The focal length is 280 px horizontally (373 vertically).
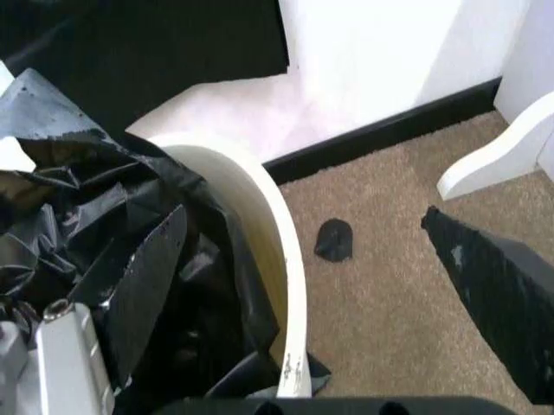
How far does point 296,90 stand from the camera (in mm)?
434

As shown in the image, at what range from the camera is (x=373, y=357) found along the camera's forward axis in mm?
388

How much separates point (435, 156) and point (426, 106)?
2.66 inches

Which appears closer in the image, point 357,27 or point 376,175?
point 357,27

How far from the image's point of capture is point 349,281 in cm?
44.2

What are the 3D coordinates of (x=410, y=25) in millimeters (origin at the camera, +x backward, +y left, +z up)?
(-390, -192, 193)

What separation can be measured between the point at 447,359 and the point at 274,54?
0.366 metres

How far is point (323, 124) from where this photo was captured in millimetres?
483

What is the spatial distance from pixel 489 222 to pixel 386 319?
0.632ft

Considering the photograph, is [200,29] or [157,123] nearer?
[200,29]

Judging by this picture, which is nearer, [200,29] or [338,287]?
[200,29]

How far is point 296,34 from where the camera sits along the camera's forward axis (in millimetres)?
379

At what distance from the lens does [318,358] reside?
0.406m

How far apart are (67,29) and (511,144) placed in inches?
22.84

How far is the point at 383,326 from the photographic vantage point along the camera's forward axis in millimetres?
401

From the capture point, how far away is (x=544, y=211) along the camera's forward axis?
40.3 centimetres

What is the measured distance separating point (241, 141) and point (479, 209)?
38.6 cm

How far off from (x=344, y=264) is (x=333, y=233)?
46mm

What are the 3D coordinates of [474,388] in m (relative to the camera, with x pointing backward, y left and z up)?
(-0.341, -0.247, -0.165)

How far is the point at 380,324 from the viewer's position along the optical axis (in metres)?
0.402

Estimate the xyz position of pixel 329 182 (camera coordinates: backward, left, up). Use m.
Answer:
(-0.523, -0.103, 0.037)
